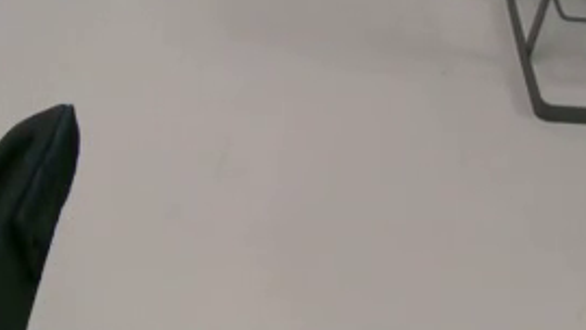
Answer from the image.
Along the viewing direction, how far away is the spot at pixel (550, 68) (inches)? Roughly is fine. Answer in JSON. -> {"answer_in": 17}
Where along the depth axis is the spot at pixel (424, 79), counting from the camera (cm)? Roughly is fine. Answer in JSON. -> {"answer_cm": 42}
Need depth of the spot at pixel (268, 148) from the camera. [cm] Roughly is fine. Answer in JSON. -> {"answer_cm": 38}
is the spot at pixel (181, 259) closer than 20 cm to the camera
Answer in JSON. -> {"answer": false}
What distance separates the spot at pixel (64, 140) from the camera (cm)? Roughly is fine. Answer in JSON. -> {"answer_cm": 12}
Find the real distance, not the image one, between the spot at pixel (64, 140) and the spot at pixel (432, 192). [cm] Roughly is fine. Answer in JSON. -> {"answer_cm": 26}
